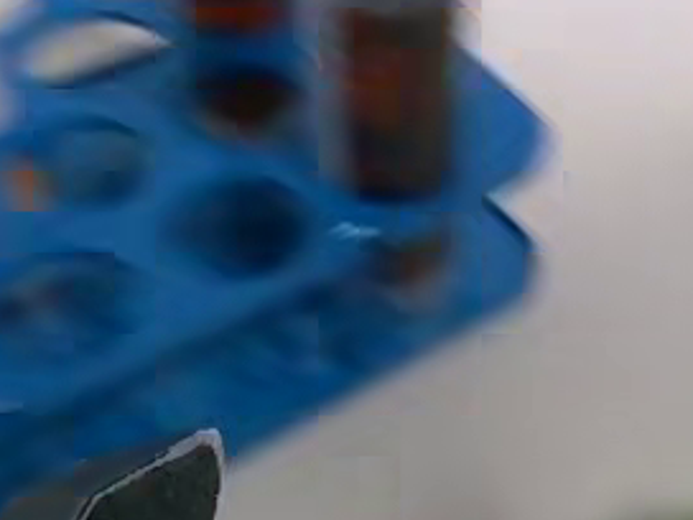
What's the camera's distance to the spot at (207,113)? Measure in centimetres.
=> 22.2
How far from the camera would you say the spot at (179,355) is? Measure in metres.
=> 0.179
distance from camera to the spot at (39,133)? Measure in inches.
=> 8.5
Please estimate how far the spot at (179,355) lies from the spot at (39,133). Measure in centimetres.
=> 6.4
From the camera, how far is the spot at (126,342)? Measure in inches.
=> 7.0
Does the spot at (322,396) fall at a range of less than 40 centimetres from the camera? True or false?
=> true
